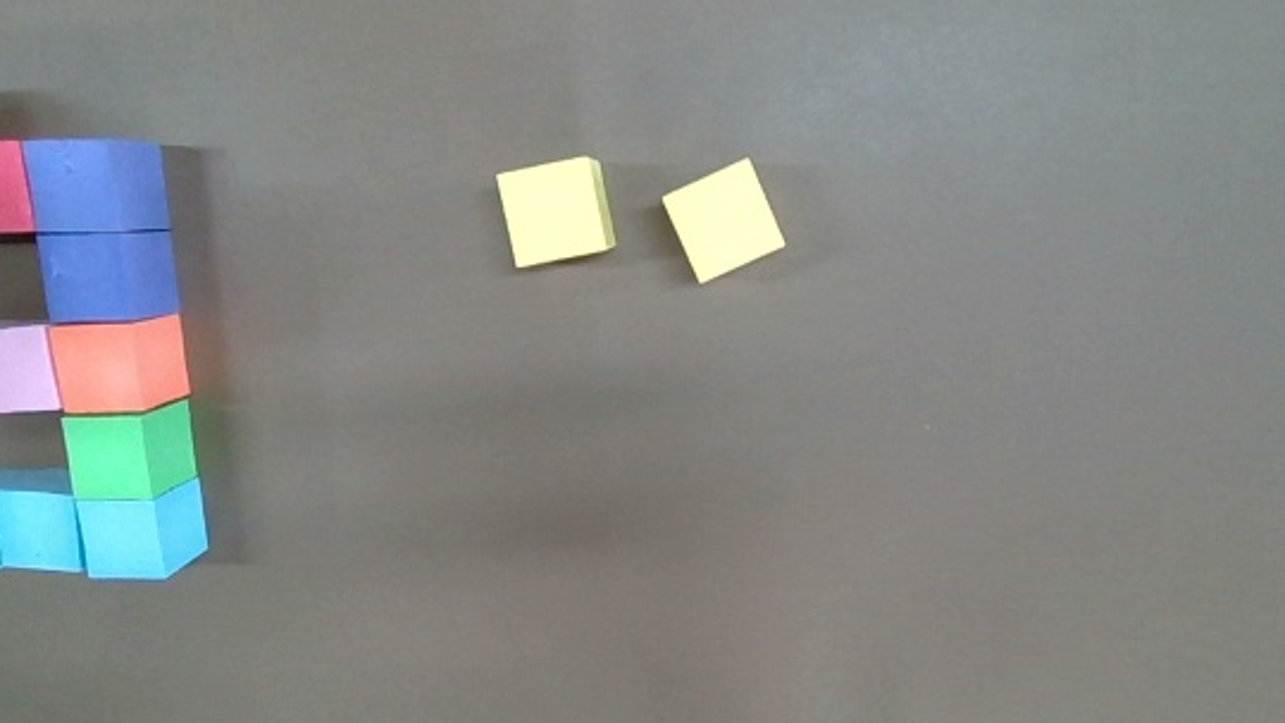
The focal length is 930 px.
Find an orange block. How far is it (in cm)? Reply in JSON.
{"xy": [113, 363], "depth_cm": 63.6}
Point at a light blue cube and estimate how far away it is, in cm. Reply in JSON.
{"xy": [149, 540], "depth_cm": 66.3}
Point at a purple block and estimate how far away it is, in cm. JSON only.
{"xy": [106, 277], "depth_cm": 62.6}
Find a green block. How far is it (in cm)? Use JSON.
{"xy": [122, 456], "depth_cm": 65.0}
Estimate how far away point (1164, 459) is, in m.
0.663
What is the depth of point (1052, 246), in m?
0.637
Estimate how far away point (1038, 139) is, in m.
0.622
